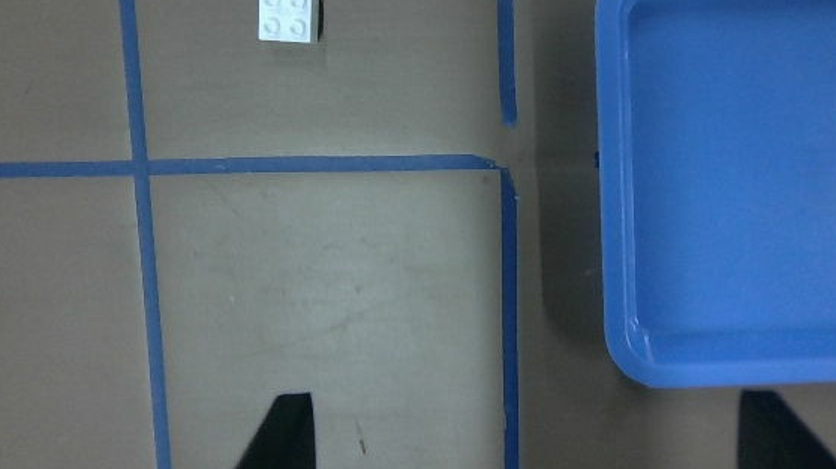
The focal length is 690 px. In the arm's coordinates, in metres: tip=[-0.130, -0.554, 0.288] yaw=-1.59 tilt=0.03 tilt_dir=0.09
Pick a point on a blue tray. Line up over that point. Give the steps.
Blue tray: at (776, 75)
Where the gripper would land: (500, 200)
Gap right in the picture ≈ 0.176 m
Gap up in the picture ≈ 0.077 m
Picture right, in the arm's axes = (cos(yaw), sin(yaw)) = (cos(-1.59), sin(-1.59)) = (-0.019, -1.000)
Picture up, in the arm's axes = (-sin(yaw), cos(yaw)) = (1.000, -0.019)
Move = gap right × picture right + gap up × picture up = 0.176 × (-0.019, -1.000) + 0.077 × (1.000, -0.019) = (0.074, -0.177) m
Target = tip + move = (-0.130, -0.554) + (0.074, -0.177) = (-0.056, -0.731) m
Length of the move = √(0.074² + (-0.177)²) = 0.192 m
Lined up to begin with (within 0.02 m)? 0.192 ≥ 0.02, so no
